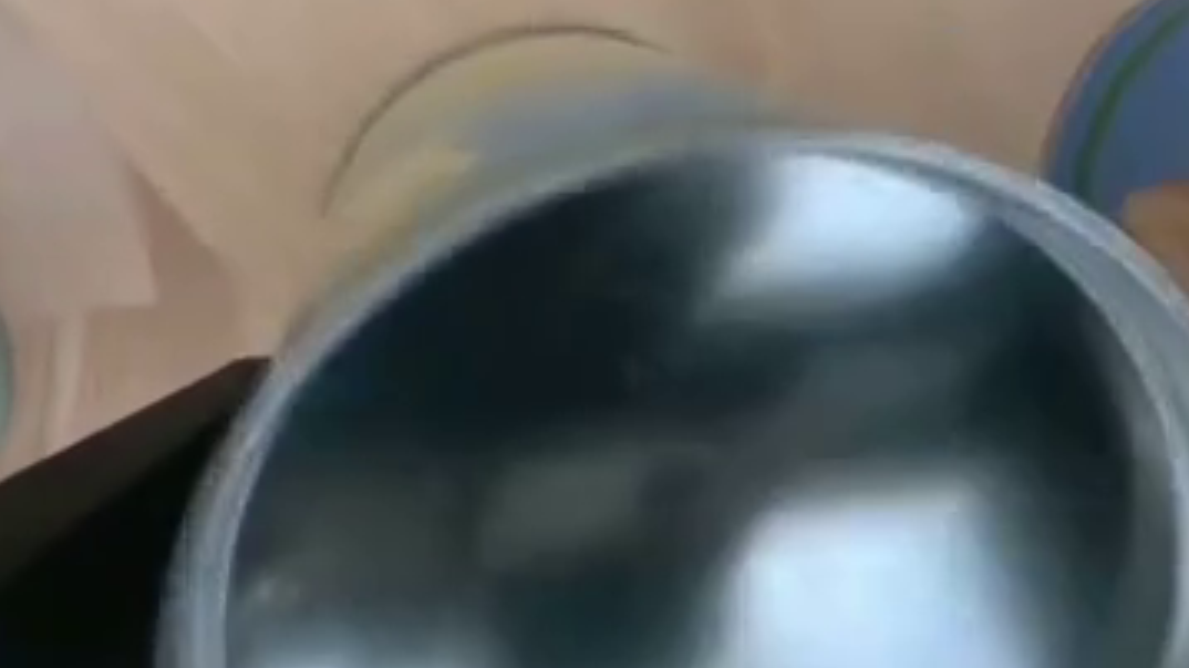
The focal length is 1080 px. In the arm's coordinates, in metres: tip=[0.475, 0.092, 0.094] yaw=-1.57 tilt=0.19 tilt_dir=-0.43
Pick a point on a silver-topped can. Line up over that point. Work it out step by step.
Silver-topped can: at (719, 476)
Going straight down, the gripper lands at: (680, 395)
Error right in the image ≈ -0.004 m
Error up in the image ≈ 0.007 m (as if seen from straight overhead; perspective puts the point's pixel below the landing spot)
Image right, in the arm's axes = (cos(yaw), sin(yaw)) = (cos(-1.57), sin(-1.57)) = (0.001, -1.000)
Image up, in the arm's axes = (-sin(yaw), cos(yaw)) = (1.000, 0.001)
Move = error right · image right + error up · image up = -0.004 · (0.001, -1.000) + 0.007 · (1.000, 0.001) = (0.007, 0.004) m
Goal = tip + move = (0.475, 0.092) + (0.007, 0.004) = (0.482, 0.096) m
Distance to move = √(0.007² + 0.004²) = 0.008 m
Already lined up (within 0.02 m)? 0.008 < 0.02, so yes
